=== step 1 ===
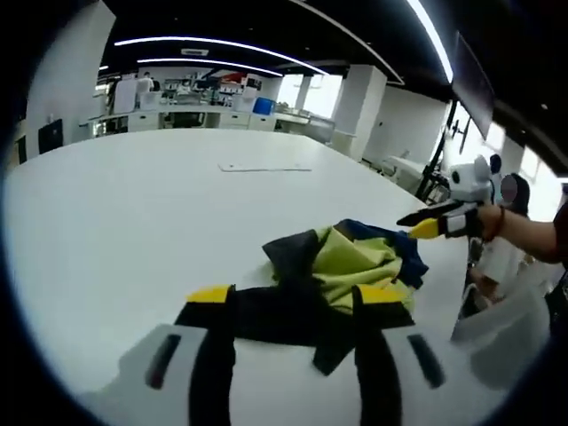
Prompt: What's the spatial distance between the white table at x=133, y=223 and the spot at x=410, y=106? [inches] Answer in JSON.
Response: {"result_in": 229.1}

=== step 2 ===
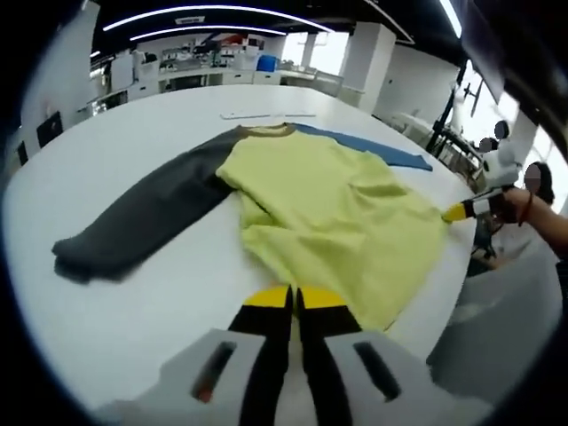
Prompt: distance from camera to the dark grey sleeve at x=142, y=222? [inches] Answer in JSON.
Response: {"result_in": 6.4}

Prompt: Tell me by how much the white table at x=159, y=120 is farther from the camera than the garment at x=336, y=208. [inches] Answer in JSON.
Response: {"result_in": 5.8}

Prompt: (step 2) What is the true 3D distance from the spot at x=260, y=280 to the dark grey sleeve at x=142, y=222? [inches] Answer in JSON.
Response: {"result_in": 5.9}

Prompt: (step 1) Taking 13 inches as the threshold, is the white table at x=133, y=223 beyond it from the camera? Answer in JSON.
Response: {"result": false}

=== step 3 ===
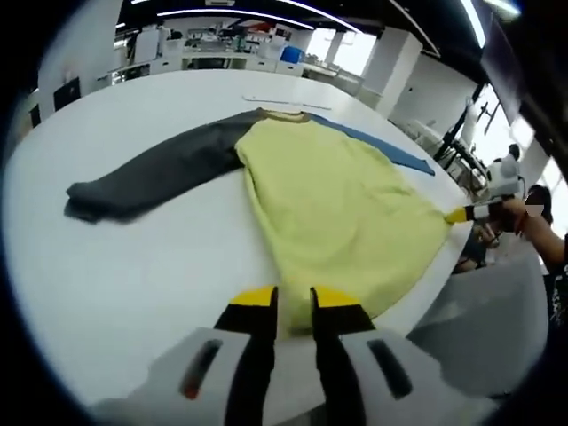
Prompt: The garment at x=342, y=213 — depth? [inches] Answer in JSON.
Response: {"result_in": 9.2}

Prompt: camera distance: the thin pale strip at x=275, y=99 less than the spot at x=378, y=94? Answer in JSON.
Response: {"result": true}

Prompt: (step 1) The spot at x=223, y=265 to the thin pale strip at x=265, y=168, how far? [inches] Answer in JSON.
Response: {"result_in": 14.5}

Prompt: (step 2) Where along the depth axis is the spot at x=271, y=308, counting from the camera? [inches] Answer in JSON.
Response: {"result_in": 3.5}

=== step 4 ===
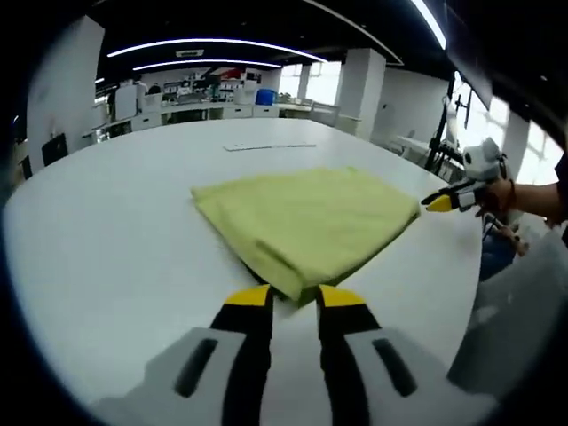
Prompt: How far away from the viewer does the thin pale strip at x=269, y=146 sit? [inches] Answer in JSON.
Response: {"result_in": 20.3}

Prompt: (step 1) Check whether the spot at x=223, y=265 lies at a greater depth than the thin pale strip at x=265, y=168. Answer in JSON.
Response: {"result": false}

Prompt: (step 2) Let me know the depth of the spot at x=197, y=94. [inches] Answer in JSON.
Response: {"result_in": 24.3}

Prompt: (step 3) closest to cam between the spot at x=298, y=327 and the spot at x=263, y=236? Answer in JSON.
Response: {"result": "spot at x=298, y=327"}

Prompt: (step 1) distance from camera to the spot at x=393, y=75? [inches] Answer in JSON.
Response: {"result_in": 136.0}

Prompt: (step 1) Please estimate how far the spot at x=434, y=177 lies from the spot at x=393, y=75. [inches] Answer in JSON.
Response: {"result_in": 185.2}

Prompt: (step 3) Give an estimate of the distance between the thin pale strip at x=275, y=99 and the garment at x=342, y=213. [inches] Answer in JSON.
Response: {"result_in": 17.1}

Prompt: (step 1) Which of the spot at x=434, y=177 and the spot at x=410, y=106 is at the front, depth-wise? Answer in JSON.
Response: {"result": "spot at x=434, y=177"}

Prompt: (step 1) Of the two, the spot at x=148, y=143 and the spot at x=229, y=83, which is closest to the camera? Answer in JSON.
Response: {"result": "spot at x=148, y=143"}

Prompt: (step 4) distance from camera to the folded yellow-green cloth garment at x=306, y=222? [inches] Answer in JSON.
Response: {"result_in": 9.6}

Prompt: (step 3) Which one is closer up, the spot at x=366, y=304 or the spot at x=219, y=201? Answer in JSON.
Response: {"result": "spot at x=366, y=304"}

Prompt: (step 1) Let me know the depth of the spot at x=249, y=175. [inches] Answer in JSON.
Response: {"result_in": 18.3}

